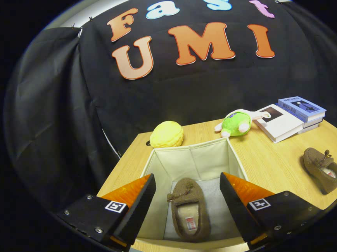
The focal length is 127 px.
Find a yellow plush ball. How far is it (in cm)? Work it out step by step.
Pixel: (167, 134)
Edge pixels: (150, 135), (183, 132)
Span in pixels = √((183 − 150)² + (135 − 132)²) = 33 px
Physical span ≈ 14.4 cm
Depth = focal length × physical span ÷ span in pixels = 127 × 14.4 ÷ 33 = 55.4 cm
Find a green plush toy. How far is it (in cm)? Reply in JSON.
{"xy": [238, 123], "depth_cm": 45.7}
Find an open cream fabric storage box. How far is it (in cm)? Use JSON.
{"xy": [191, 158], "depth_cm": 31.4}
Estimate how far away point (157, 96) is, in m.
0.76
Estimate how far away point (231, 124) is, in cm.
48.1
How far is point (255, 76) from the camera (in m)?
0.66
